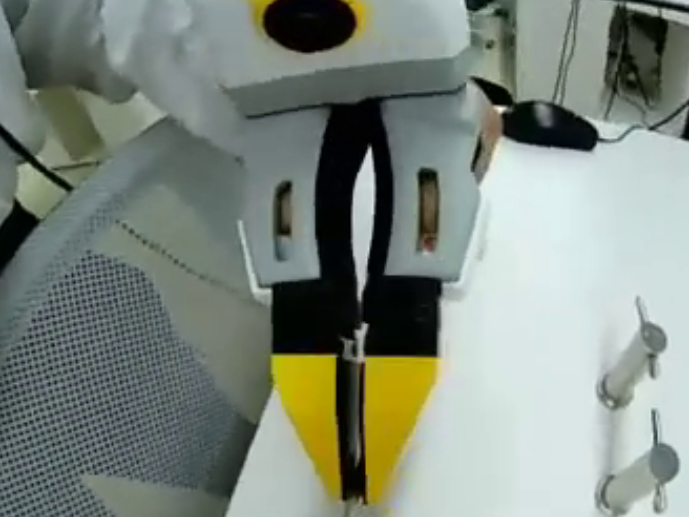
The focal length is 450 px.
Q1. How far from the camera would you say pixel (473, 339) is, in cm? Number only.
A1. 28.2

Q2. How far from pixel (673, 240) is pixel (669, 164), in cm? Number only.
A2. 13.3

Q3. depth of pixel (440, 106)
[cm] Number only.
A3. 12.9

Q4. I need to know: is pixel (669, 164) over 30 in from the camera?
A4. no

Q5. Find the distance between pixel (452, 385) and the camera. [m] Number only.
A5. 0.262

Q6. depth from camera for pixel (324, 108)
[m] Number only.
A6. 0.142

